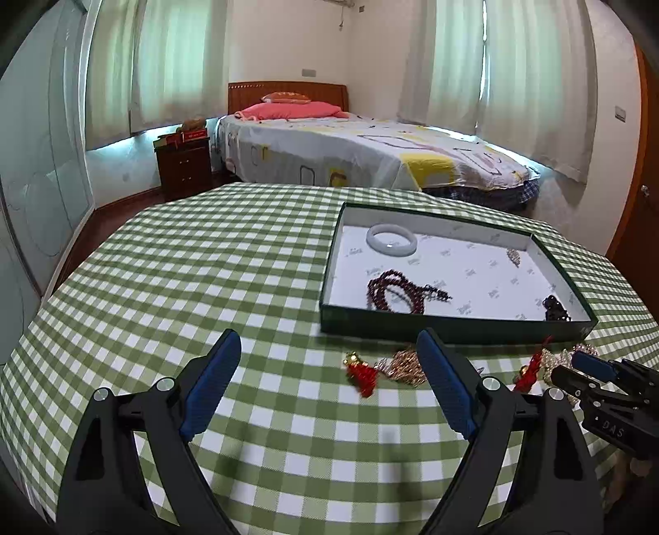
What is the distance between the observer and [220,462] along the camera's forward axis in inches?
4.46

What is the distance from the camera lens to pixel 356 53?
210.0 cm

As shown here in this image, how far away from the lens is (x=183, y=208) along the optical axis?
421 mm

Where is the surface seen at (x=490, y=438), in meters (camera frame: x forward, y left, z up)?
(0.046, -0.043, -0.046)

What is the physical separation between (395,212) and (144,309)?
0.34 m

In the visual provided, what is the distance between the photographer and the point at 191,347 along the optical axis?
185 millimetres

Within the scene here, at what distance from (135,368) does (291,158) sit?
3.025 ft

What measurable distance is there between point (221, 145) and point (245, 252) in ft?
6.41

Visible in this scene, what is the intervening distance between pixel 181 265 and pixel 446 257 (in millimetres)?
343

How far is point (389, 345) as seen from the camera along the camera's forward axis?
0.663 feet

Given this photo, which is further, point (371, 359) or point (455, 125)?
point (455, 125)

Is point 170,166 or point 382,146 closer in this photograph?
point 382,146

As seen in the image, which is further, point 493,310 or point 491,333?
point 493,310

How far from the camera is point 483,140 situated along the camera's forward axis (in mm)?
1447

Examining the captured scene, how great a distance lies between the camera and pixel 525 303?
0.24 m

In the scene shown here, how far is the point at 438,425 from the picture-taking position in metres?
0.14

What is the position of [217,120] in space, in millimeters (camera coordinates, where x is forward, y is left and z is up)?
(1857, 1019, 1310)

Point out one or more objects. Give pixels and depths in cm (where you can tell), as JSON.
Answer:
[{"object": "green checked cloth", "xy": [206, 272], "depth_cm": 26.8}, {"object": "bed", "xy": [350, 152], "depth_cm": 66.6}, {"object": "door", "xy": [643, 173]}, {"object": "nightstand", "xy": [183, 167], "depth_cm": 167.8}]
